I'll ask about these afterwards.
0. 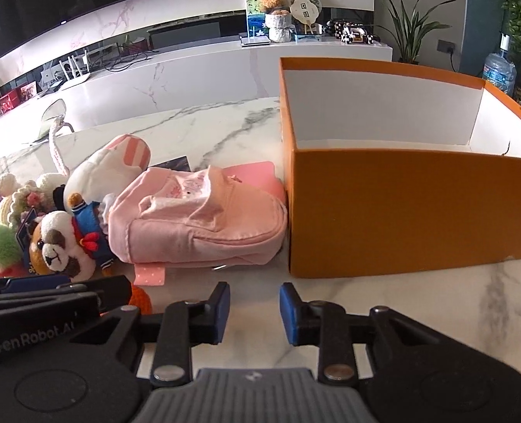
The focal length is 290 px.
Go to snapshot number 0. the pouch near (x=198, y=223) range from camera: 17.4 cm
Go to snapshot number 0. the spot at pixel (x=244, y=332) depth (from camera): 19.6 cm
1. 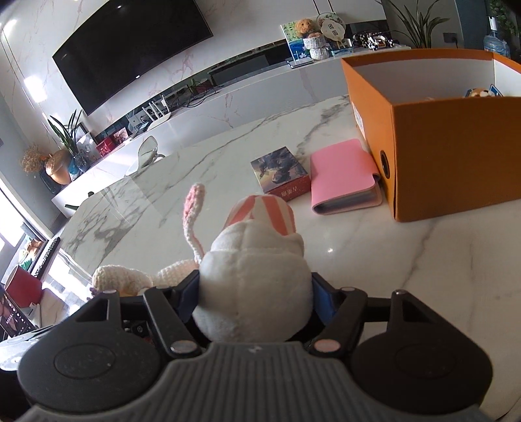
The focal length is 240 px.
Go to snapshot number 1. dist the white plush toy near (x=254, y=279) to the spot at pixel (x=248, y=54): 174.9 cm
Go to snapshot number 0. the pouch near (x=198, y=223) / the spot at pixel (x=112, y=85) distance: 151.6 cm
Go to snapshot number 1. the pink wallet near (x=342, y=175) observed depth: 24.9 cm
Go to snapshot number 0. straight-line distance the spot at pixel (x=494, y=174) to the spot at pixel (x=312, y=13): 156.9 cm
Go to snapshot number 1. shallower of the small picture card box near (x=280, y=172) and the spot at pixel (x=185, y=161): the small picture card box near (x=280, y=172)
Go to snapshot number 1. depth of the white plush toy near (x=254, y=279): 11.3 cm
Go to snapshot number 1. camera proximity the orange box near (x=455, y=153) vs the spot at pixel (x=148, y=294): the spot at pixel (x=148, y=294)
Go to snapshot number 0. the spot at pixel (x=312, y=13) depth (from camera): 129.8 cm
